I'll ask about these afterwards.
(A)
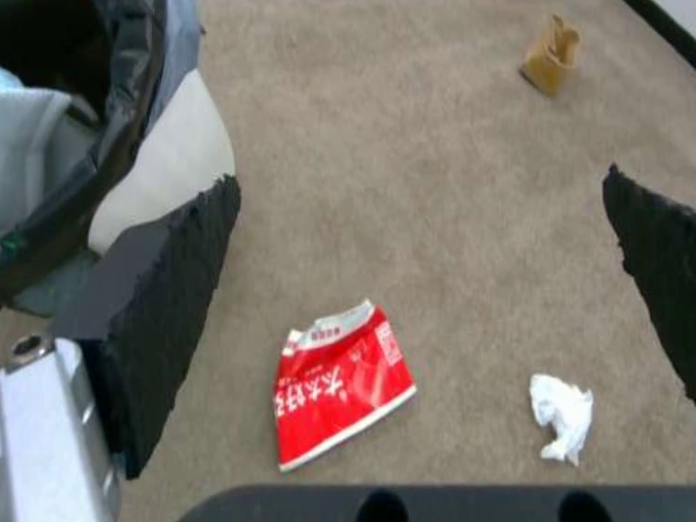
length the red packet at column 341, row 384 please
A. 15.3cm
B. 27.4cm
A.

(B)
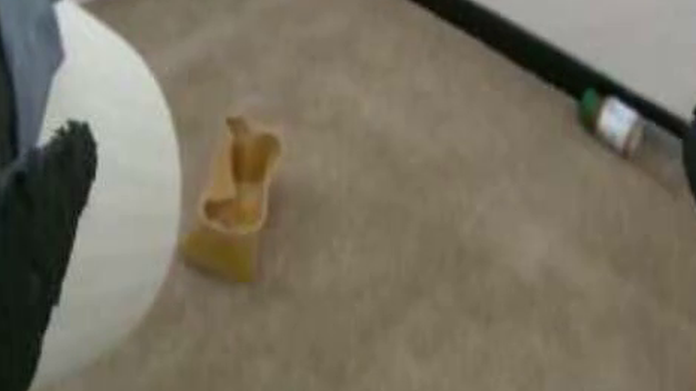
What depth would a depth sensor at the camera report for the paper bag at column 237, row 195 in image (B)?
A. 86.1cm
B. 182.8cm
A.

